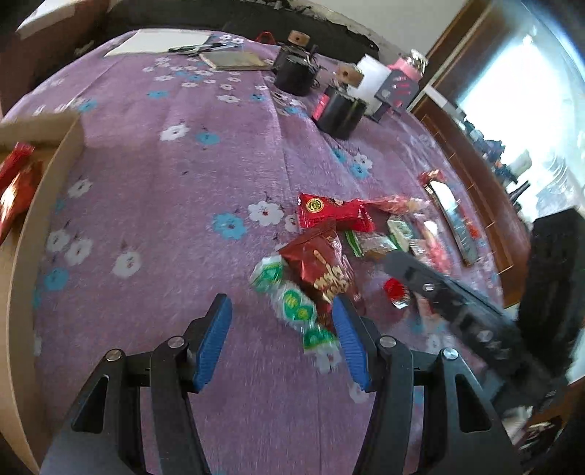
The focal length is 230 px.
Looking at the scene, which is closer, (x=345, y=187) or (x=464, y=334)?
(x=464, y=334)

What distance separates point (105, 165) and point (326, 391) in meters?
0.232

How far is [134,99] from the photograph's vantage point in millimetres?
173

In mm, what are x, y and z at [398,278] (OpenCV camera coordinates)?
(74, 24, 129)

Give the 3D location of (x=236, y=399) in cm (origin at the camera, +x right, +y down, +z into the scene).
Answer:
(-2.5, 8.9, 10.1)

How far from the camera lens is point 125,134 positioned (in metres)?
0.150

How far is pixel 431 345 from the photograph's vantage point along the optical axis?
0.550 feet

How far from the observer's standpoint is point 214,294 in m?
0.126

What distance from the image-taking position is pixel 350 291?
0.137 metres

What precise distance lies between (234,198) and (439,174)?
400mm

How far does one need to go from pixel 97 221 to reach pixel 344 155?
0.832 ft

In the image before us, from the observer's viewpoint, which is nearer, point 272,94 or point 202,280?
point 202,280

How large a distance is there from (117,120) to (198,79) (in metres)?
0.137

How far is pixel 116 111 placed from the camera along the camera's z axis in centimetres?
15.7

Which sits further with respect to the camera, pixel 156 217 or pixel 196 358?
pixel 156 217

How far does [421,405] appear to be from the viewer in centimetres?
13.1

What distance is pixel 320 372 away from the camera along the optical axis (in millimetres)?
125

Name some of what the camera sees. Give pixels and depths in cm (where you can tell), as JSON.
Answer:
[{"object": "pink box", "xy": [404, 69]}, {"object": "dark red snack packet", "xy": [321, 270], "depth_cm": 13.8}]
